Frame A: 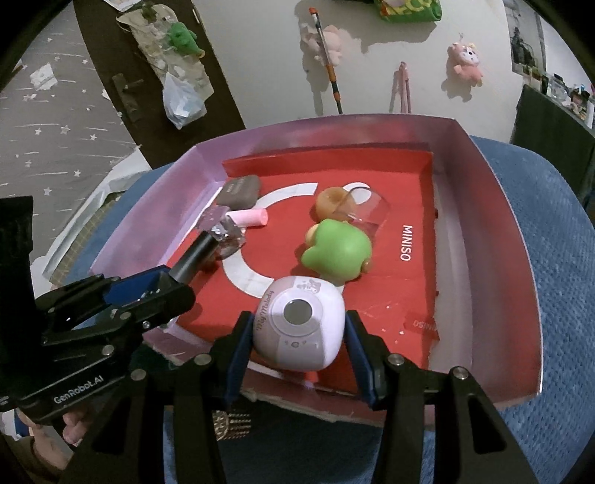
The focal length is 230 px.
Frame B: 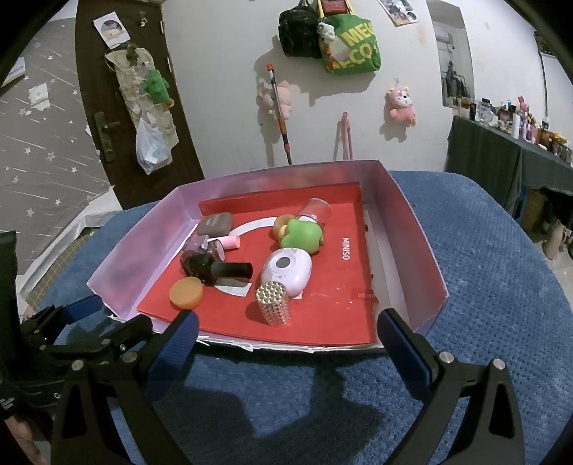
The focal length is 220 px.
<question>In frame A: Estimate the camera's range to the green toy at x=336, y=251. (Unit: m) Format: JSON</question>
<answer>{"value_m": 0.140}</answer>
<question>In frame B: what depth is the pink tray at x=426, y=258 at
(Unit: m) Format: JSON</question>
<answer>{"value_m": 0.125}</answer>
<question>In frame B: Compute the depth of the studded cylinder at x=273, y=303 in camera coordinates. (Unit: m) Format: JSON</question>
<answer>{"value_m": 0.162}</answer>
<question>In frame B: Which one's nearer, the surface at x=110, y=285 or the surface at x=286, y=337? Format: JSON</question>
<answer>{"value": "surface at x=286, y=337"}</answer>
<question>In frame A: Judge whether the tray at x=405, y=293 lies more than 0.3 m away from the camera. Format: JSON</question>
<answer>{"value": false}</answer>
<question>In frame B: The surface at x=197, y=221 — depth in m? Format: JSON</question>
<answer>{"value_m": 0.358}</answer>
